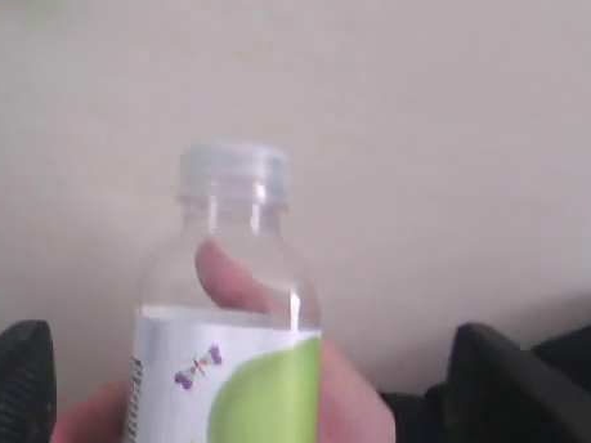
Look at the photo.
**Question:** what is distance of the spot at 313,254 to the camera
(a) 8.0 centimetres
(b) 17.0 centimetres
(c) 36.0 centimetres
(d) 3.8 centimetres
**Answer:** c

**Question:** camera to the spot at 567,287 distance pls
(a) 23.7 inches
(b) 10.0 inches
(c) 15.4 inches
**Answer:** c

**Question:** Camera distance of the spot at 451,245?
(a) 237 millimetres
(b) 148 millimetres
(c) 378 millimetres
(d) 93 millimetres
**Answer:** c

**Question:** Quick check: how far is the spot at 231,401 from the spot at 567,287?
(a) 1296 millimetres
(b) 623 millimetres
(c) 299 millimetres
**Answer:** c

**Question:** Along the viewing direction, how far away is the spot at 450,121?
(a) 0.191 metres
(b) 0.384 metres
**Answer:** b

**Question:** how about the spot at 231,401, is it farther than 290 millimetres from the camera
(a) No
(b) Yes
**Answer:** a

